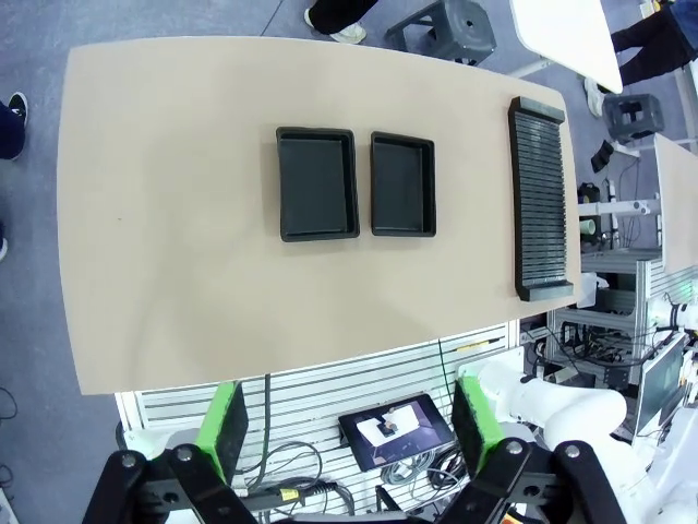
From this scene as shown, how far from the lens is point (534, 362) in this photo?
2.11 m

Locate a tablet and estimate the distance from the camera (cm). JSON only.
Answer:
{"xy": [398, 425], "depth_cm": 85.8}

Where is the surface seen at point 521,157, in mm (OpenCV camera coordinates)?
(406, -257, 836)

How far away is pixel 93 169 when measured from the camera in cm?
52.2

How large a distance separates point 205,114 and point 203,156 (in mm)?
74

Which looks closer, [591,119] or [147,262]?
[147,262]

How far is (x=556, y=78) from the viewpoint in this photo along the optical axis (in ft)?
7.30

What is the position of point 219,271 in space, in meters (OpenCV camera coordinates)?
(-0.210, 0.006, 0.616)

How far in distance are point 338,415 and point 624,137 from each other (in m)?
3.01

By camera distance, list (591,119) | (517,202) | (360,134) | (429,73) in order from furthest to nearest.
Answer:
1. (591,119)
2. (517,202)
3. (429,73)
4. (360,134)

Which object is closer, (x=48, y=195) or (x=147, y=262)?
(x=147, y=262)

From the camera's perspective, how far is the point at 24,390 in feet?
3.67

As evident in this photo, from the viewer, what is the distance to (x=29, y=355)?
1130mm

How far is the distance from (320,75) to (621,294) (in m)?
2.10

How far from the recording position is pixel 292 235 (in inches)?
25.23

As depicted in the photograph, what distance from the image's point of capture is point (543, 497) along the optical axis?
9.1 centimetres

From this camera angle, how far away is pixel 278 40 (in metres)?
0.63

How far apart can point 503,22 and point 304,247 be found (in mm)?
2234
